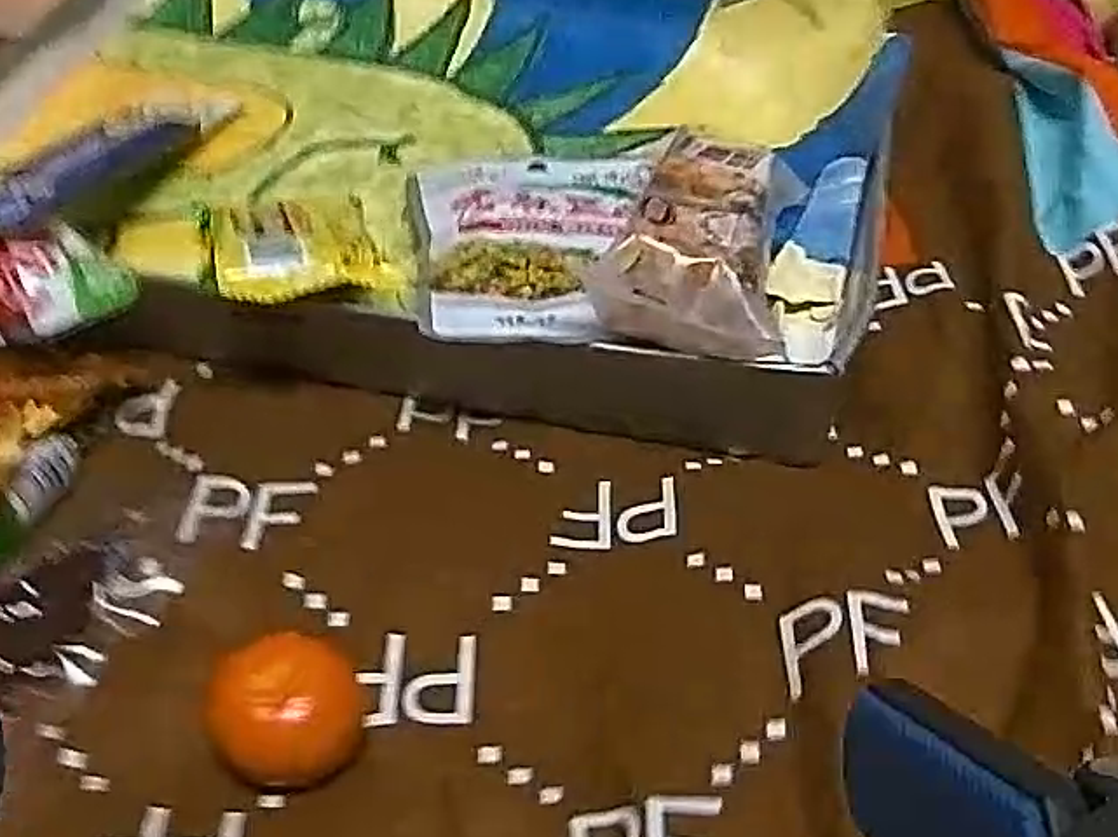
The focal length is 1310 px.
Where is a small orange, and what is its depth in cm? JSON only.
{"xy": [286, 705], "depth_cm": 26.3}
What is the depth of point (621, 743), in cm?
26.4
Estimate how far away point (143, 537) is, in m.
0.326
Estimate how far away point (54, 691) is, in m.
0.285
